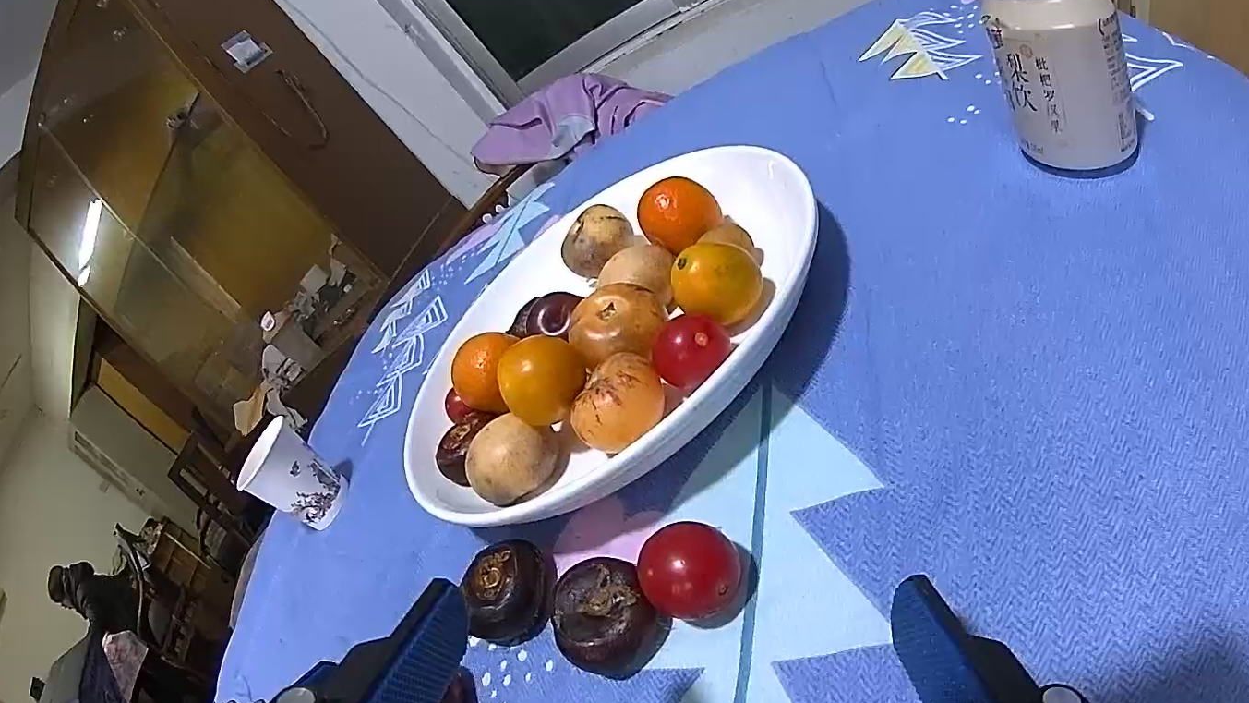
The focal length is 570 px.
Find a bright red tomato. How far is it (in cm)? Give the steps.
Location: (686, 563)
Edge pixels: (638, 570), (740, 570)
Span in pixels = 740 − 638 = 102 px
Real span ≈ 3.2 cm
Distance = focal length × real span ÷ span in pixels = 570 × 3.2 ÷ 102 = 17.9 cm
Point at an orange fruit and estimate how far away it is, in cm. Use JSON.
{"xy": [676, 208], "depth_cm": 26.8}
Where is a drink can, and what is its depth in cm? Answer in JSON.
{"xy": [1050, 25], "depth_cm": 14.4}
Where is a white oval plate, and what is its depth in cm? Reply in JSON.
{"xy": [762, 191], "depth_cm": 27.4}
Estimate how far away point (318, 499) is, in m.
0.393
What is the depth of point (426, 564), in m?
0.286
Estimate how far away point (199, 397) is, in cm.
149.5
